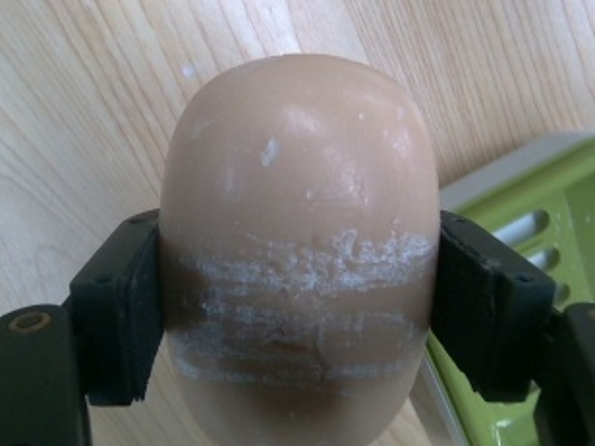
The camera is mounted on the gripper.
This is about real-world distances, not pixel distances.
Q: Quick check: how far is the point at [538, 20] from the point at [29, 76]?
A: The point at [538, 20] and the point at [29, 76] sit about 171 mm from each other.
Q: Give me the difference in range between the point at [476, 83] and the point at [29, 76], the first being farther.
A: From the viewpoint, the point at [476, 83] is farther than the point at [29, 76] by approximately 29 mm.
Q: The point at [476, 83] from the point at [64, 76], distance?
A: The 3D distance between the point at [476, 83] and the point at [64, 76] comes to 140 mm.
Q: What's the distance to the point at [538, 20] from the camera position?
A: The z-distance from the camera to the point at [538, 20] is 152 mm.
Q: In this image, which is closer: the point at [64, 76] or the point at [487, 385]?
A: Looking at the point at [64, 76] and the point at [487, 385], what sits nearer the lens is the point at [487, 385].
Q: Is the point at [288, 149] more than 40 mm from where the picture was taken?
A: yes
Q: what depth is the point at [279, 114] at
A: Seen from the camera, the point at [279, 114] lies at a depth of 67 mm.
